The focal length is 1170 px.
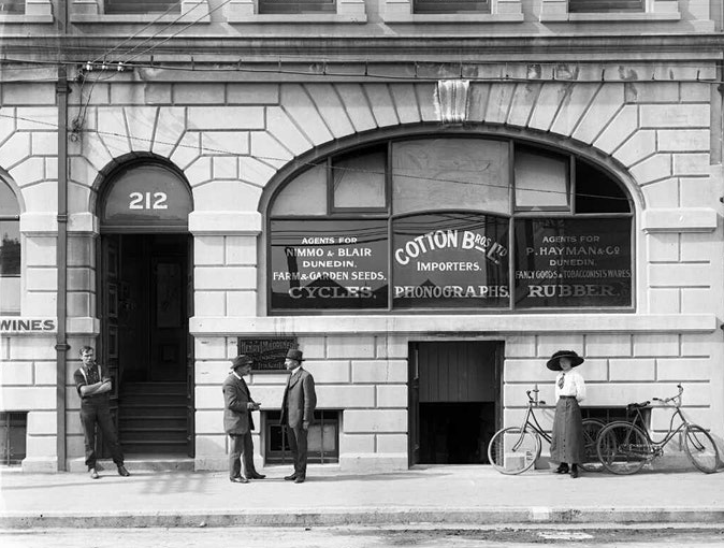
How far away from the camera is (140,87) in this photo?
1849cm

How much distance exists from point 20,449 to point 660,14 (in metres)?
12.1

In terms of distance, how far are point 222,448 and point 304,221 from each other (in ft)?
12.4

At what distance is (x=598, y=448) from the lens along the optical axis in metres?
17.8

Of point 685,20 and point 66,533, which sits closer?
point 66,533

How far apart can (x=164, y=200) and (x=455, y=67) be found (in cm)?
509

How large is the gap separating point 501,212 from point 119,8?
6854 millimetres

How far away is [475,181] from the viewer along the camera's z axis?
18.7m

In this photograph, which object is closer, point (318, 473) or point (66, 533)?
point (66, 533)

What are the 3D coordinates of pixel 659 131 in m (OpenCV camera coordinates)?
(4.66, -2.23, 18.39)

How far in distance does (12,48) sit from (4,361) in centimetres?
489

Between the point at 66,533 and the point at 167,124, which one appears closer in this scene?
the point at 66,533

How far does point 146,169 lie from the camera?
1887 cm

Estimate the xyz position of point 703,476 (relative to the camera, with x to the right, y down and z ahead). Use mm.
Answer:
(5108, 3033, 17568)

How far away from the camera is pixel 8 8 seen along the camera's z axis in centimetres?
1849

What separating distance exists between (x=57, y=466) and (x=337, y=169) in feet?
21.0

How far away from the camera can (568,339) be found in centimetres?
1836

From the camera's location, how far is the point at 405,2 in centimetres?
1835

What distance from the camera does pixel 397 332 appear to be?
721 inches

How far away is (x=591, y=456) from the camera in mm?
18324

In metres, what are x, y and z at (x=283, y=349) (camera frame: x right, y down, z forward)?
(-1.24, 1.19, 18.43)
